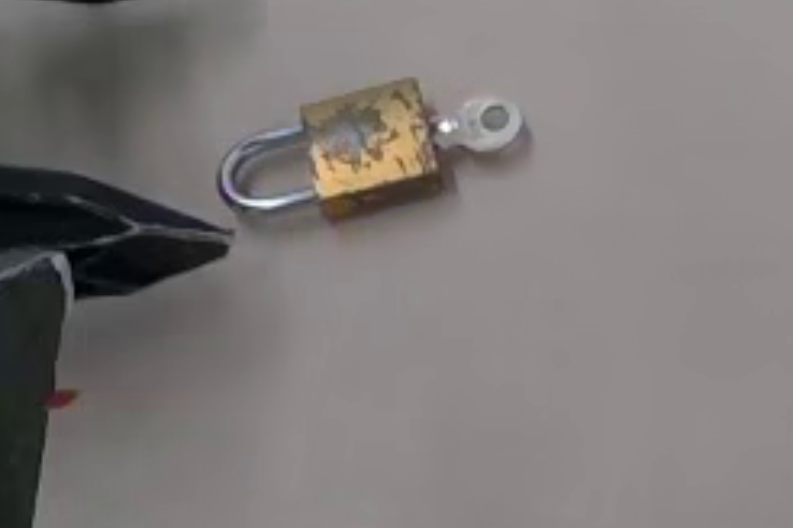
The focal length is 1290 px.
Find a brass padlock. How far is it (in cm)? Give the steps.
Location: (375, 143)
Opposite edges: (219, 187), (516, 111)
Span in the image = √((516 - 219)² + (187 - 111)²) = 307 px
Real span ≈ 5.7 cm
Depth = focal length · real span / span in the image = 1290 · 5.7 / 307 = 24.0 cm
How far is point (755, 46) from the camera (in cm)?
23.4
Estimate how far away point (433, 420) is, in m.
0.204
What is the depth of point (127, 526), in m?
0.204
